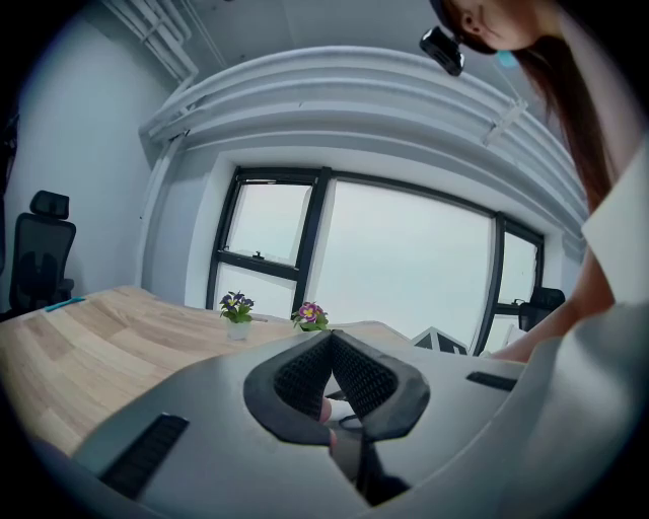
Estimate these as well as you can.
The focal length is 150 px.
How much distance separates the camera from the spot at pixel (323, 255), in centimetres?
119.9 centimetres
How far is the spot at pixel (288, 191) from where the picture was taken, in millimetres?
1242 millimetres
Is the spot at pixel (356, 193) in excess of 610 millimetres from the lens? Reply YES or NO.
YES
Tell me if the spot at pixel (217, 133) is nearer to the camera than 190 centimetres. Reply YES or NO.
YES
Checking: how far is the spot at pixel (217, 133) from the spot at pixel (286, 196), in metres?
0.982 metres
